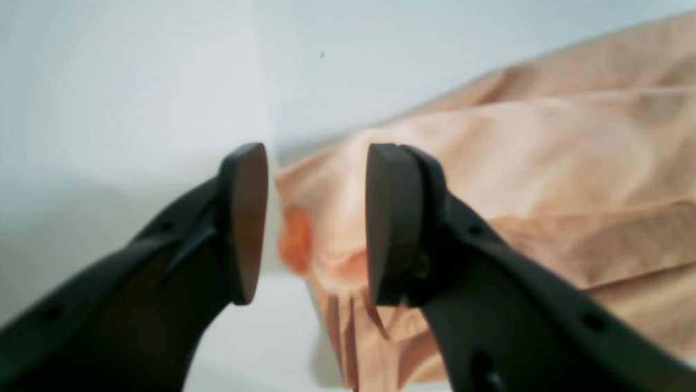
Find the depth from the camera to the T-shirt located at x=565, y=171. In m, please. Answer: Approximately 0.194 metres.
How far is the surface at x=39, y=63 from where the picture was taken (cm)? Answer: Its depth is about 24.4 centimetres.
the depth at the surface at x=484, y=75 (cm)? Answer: Roughly 19.6 centimetres from the viewpoint.
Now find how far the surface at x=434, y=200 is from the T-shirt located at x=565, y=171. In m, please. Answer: ~0.138 metres
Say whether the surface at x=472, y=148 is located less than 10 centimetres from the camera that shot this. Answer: No
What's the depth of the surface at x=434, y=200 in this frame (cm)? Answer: Roughly 8.8 centimetres.
